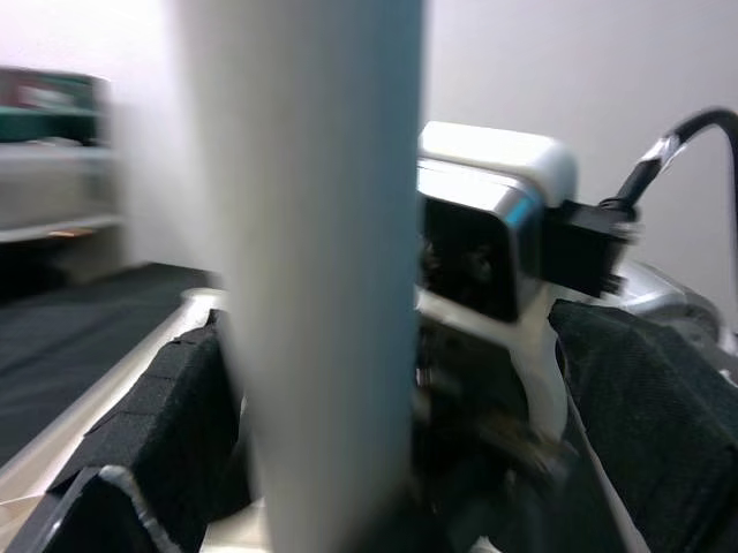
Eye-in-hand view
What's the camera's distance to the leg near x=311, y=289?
7.2 cm.
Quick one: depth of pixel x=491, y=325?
12.9 cm.
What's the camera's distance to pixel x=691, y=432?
6.4 cm.
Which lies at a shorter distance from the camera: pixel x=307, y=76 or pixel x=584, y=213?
Pixel x=307, y=76.
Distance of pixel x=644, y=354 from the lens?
7.4 cm.
